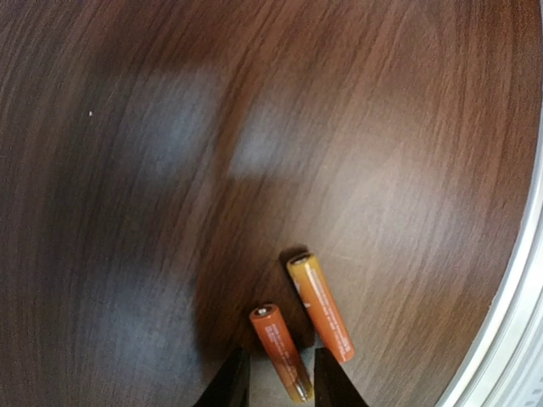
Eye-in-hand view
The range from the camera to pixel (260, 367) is 10 centimetres.
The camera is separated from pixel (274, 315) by 9 centimetres.
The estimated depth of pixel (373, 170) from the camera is 10 centimetres.
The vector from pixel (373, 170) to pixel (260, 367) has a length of 9 centimetres.
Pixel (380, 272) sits 10 centimetres from the camera.
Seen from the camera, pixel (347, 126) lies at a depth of 10 centimetres.
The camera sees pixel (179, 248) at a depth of 9 centimetres.
